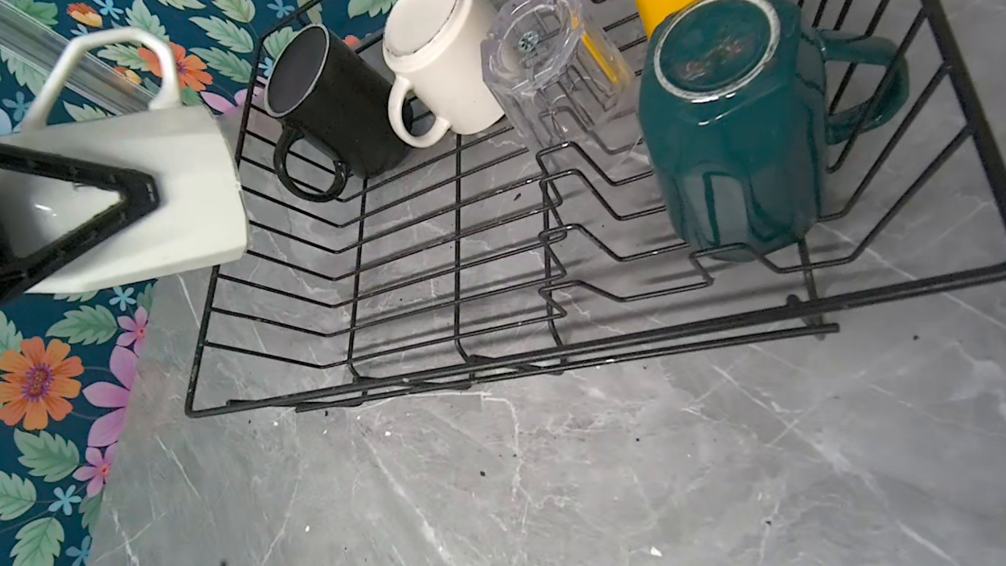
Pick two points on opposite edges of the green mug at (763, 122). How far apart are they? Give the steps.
True size ~ 9.4 cm
Endpoints: (651, 38), (824, 168)
Size in pixels = sqrt((824 - 651)**2 + (168 - 38)**2) = 216 px
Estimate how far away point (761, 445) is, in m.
0.288
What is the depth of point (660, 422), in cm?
32.0
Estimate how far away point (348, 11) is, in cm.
62.3
